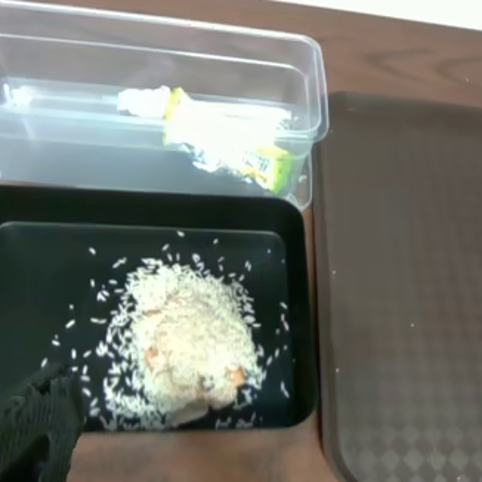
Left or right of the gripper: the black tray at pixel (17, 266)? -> Left
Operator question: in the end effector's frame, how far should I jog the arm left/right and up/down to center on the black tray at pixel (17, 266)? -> Left: 22.0 centimeters and down: 13.4 centimeters
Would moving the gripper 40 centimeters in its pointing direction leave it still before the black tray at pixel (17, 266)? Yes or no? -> No
